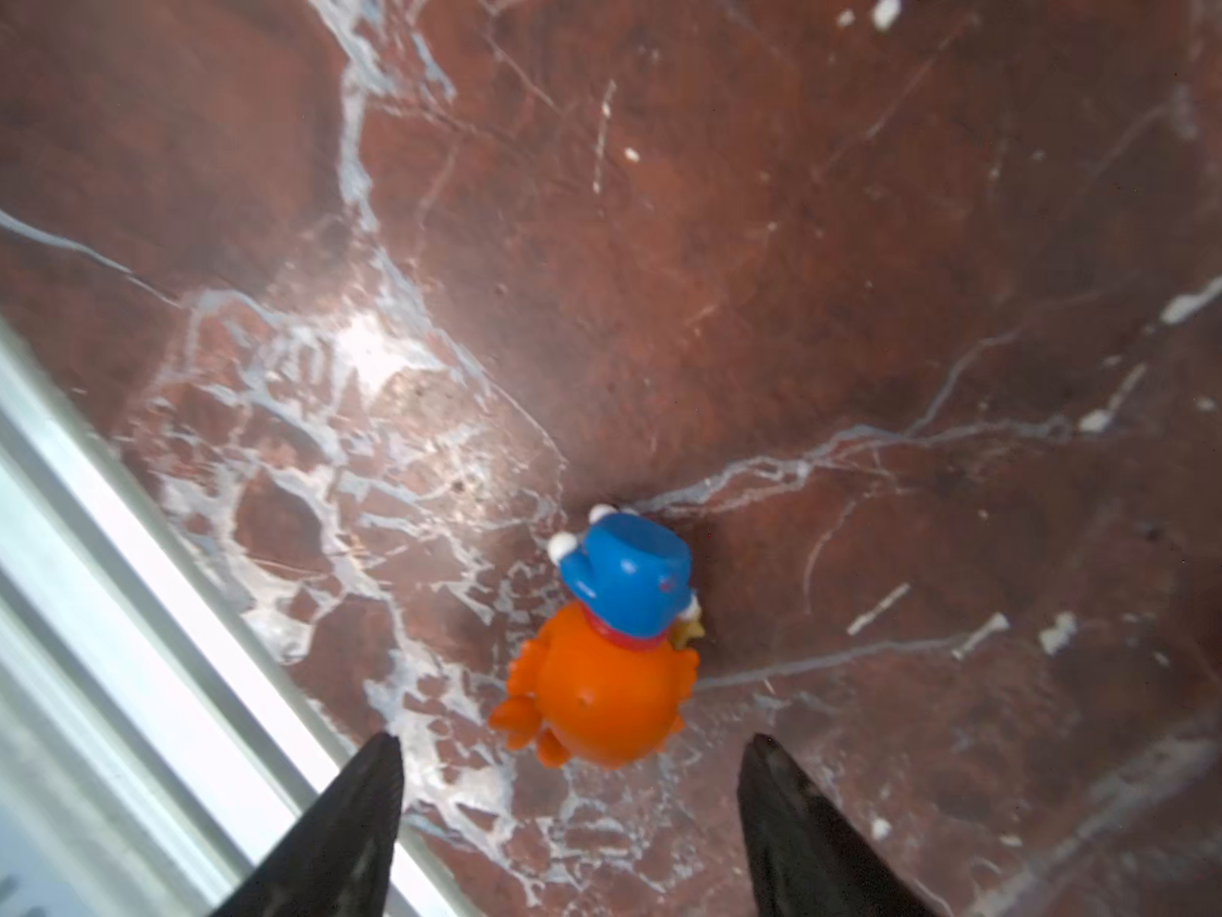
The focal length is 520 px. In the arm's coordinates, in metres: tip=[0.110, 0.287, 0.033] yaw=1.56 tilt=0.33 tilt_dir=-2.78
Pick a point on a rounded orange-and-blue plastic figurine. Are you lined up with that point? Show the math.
Rounded orange-and-blue plastic figurine: pixel (600, 682)
Going straight down, the gripper lands at: (560, 746)
Offset right in the image ≈ 0.008 m
Offset up in the image ≈ 0.013 m
Image right, in the arm's axes = (cos(yaw), sin(yaw)) = (cos(1.56), sin(1.56)) = (0.011, 1.000)
Image up, in the arm's axes = (-sin(yaw), cos(yaw)) = (-1.000, 0.011)
Move = offset right * image right + offset up * image up = 0.008 * (0.011, 1.000) + 0.013 * (-1.000, 0.011) = (-0.013, 0.008) m
New position = tip + move = (0.110, 0.287) + (-0.013, 0.008) = (0.097, 0.295) m
Length of the move = sqrt((-0.013)^2 + 0.008^2) = 0.015 m
Lined up (within 0.02 m)? 0.015 < 0.02, so yes
